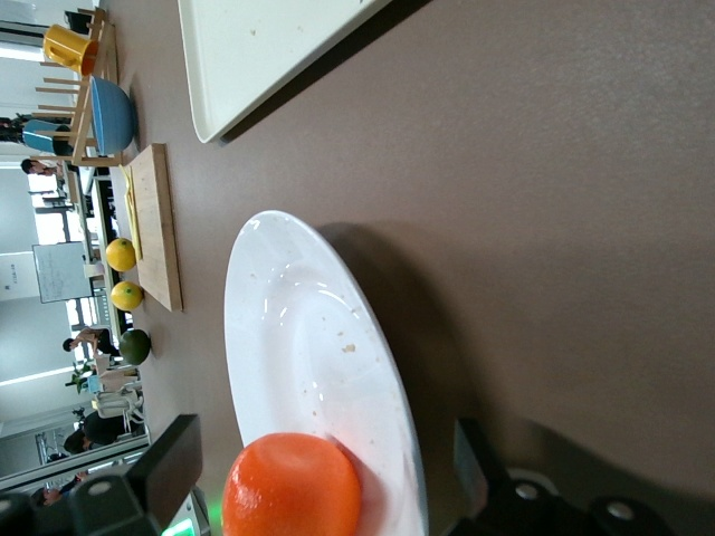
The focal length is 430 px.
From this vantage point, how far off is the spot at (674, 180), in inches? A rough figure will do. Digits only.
4
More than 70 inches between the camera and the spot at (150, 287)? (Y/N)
N
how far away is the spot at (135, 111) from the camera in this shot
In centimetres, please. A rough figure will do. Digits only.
76
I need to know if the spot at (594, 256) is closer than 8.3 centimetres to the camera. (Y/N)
N
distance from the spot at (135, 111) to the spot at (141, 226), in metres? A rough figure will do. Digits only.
0.20
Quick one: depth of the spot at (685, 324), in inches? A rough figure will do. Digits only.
4
